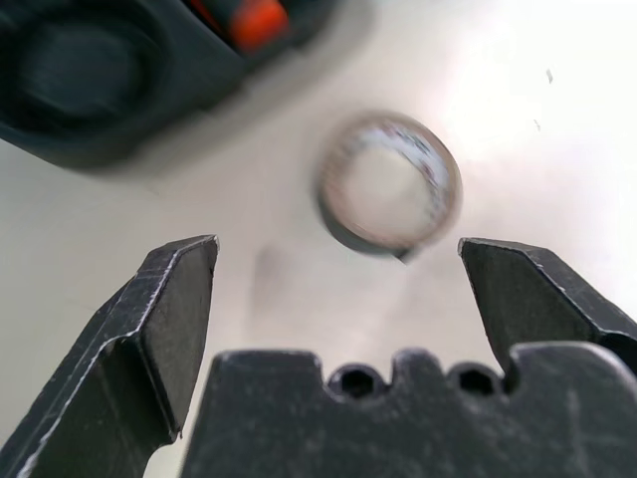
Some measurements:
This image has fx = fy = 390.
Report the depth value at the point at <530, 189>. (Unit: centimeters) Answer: 15.5 cm
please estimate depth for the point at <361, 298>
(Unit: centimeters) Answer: 13.7 cm
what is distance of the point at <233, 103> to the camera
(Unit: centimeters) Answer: 14.9 cm
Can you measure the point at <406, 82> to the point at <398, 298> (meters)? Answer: 0.085 m
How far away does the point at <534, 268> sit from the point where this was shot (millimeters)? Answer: 74 mm
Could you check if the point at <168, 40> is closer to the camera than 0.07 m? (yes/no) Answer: no
